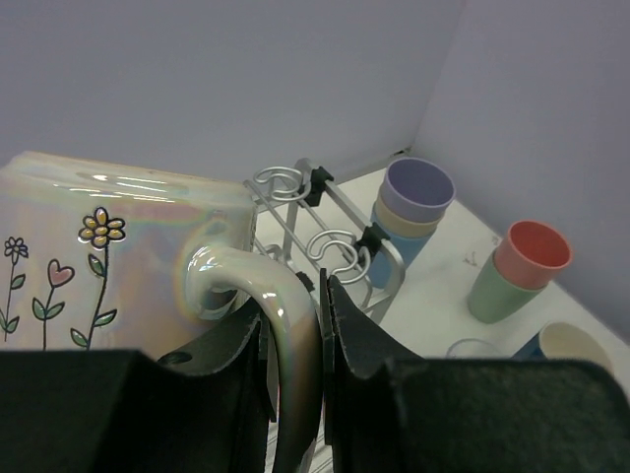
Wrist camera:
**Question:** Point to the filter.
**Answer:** I can't answer that: there isn't a filter in the photo.

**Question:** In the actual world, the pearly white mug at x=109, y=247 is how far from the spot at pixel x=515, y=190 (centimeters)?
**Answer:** About 72.6 centimeters apart.

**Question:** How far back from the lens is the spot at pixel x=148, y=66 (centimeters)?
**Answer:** Roughly 42.1 centimeters.

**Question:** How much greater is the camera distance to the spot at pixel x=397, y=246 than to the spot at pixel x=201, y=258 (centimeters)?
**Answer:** It's 38.2 centimeters farther away.

